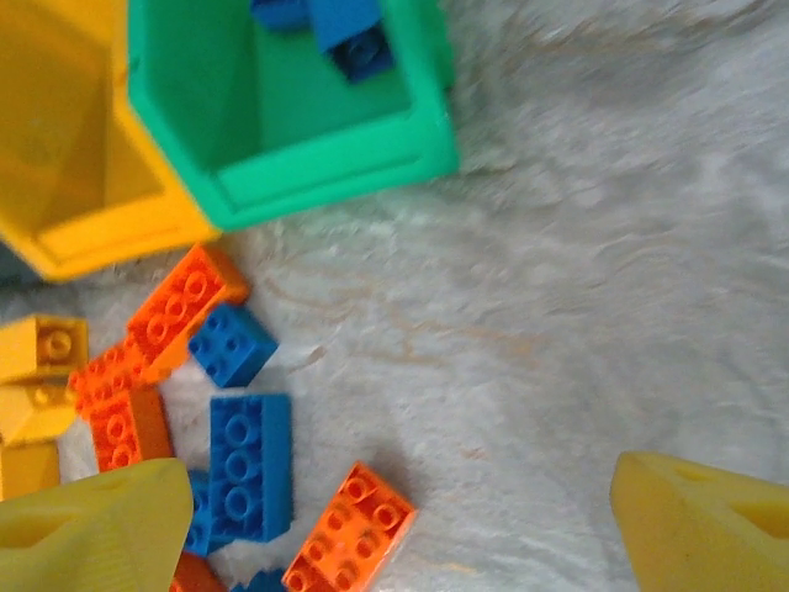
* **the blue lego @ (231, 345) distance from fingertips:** 161 millimeters
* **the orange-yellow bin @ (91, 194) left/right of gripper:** Left
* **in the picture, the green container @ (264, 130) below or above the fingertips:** Above
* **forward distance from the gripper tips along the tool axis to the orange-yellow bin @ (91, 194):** 225 millimeters
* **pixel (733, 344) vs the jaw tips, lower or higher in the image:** Higher
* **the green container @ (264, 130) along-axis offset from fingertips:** 206 millimeters
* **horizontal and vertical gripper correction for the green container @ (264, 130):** Left 72 millimeters, then up 43 millimeters
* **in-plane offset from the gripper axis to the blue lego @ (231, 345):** Left 80 millimeters, then down 49 millimeters
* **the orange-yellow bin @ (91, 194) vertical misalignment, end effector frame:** Up 3 millimeters
